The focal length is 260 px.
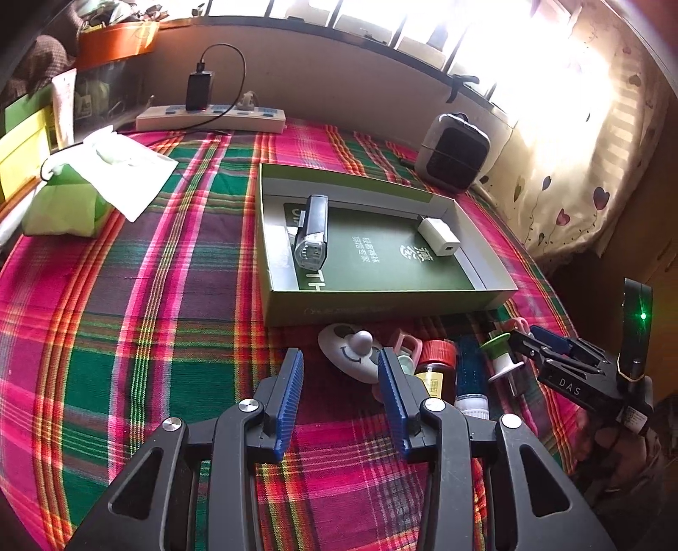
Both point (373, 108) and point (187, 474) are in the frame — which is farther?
point (373, 108)

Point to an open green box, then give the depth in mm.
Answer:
[381,304], 164 mm

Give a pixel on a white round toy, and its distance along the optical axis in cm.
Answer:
(349, 350), 13.8 cm

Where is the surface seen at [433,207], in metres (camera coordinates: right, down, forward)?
(0.120, -0.101, 0.303)

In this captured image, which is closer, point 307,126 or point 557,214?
point 307,126

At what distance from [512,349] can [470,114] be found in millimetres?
590

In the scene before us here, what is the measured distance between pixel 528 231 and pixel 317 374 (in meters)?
0.650

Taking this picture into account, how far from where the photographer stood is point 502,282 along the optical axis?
241mm

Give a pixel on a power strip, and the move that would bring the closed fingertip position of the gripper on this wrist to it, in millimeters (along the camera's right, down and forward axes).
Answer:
(212,120), offset (-191, -289, 172)

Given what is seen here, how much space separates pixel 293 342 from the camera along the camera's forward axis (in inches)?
6.06

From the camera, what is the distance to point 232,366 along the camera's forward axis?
0.132m

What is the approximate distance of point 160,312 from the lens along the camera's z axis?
13.4cm

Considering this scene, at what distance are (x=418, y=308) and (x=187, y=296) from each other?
0.160m

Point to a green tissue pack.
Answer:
(63,204)

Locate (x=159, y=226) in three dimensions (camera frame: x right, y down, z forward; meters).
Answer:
(-0.148, -0.051, 0.175)

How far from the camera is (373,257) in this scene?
22.7 centimetres

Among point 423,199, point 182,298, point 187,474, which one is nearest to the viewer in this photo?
point 187,474

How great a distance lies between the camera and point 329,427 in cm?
12.8

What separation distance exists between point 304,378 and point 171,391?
77 millimetres

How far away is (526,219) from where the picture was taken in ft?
1.719

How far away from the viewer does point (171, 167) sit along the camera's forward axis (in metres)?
0.219
